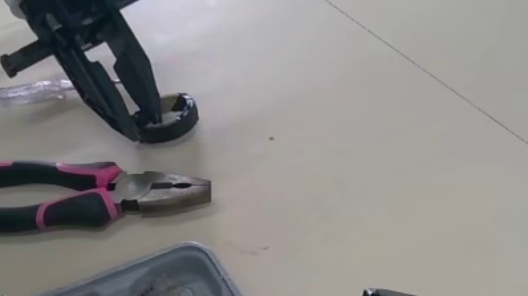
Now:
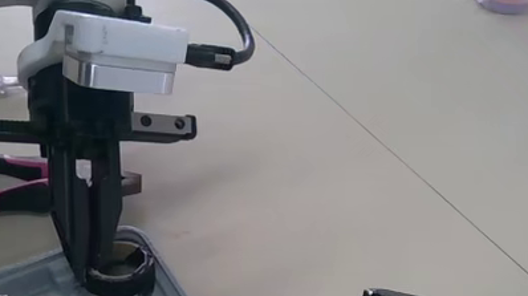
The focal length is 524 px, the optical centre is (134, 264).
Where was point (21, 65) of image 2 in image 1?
moved
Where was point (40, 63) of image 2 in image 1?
moved
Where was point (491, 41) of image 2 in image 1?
out of view
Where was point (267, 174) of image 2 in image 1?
[364, 177]
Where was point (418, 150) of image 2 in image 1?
out of view
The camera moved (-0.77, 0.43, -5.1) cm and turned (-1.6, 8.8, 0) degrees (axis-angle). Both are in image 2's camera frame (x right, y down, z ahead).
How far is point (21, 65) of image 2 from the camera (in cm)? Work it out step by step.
Match in image 1: it moved, so can't triangulate
Estimated depth ≈ 26.0 cm
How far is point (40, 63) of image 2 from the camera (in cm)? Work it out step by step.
Match in image 1: it moved, so can't triangulate
Estimated depth ≈ 24.7 cm
